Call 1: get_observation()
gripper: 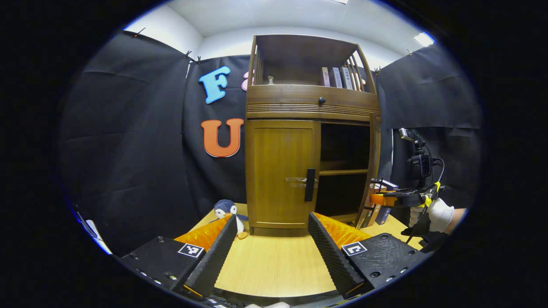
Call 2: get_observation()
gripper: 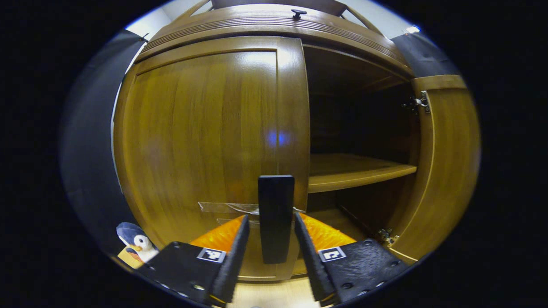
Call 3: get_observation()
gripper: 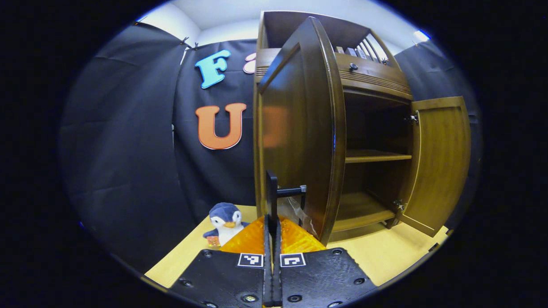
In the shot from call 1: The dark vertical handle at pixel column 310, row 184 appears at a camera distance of 48 cm.
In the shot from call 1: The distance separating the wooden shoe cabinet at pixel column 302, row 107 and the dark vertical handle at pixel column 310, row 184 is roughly 31 cm.
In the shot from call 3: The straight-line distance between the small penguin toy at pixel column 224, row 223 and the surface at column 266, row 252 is 33 cm.
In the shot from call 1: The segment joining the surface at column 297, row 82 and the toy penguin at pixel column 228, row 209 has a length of 88 cm.
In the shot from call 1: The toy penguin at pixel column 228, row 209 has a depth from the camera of 51 cm.
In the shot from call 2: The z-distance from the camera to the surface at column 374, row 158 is 30 cm.
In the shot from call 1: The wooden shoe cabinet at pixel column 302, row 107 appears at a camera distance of 46 cm.
